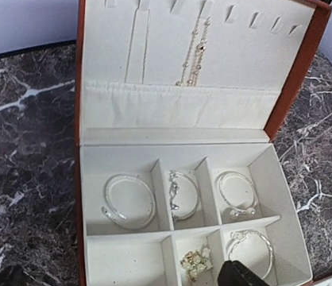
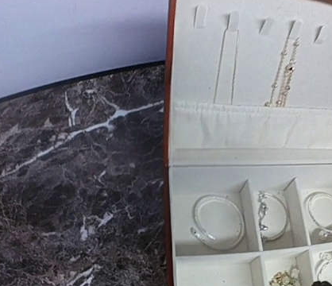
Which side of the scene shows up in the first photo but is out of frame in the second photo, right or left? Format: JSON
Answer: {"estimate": "right"}
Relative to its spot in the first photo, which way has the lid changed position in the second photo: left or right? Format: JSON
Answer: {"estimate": "right"}
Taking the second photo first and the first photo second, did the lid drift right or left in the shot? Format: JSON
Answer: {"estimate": "left"}
